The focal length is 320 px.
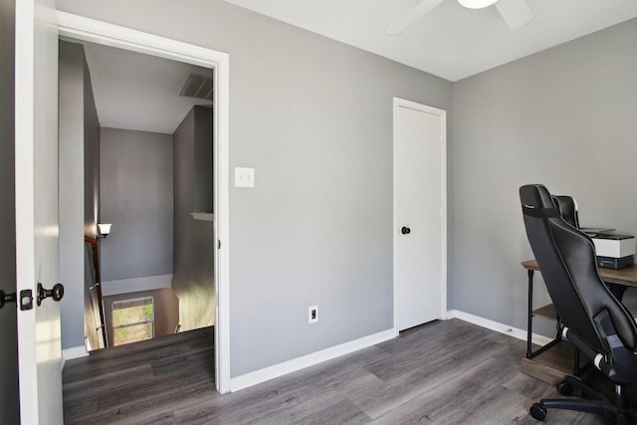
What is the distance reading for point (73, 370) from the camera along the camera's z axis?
7.37ft

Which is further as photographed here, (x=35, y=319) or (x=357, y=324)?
(x=357, y=324)

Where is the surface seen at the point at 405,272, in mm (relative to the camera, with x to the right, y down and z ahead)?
(803, 551, 2918)

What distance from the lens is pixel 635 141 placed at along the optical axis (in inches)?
84.4

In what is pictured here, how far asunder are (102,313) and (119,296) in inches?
83.3

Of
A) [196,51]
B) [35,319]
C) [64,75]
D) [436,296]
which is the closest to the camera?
[35,319]

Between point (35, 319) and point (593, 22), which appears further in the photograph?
point (593, 22)

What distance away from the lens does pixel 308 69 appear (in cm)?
230

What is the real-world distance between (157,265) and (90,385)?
417 cm

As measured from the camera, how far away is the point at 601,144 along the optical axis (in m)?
2.29

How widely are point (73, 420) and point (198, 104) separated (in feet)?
11.5

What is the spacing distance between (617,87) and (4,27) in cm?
342

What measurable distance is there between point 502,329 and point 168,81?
4.06 metres

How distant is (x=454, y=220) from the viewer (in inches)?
129

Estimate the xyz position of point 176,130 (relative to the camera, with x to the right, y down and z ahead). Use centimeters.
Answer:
(-251, -144, 560)

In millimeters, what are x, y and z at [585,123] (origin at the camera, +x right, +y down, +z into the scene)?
(2002, -663, 2369)

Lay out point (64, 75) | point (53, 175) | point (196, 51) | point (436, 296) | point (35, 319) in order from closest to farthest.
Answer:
1. point (35, 319)
2. point (53, 175)
3. point (196, 51)
4. point (64, 75)
5. point (436, 296)

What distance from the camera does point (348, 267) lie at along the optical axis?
253cm

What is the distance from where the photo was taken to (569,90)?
2447 mm

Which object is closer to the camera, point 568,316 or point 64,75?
point 568,316

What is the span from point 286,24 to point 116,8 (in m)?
1.01

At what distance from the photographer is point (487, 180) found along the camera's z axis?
2.99 meters

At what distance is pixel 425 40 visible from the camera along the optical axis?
2.44m
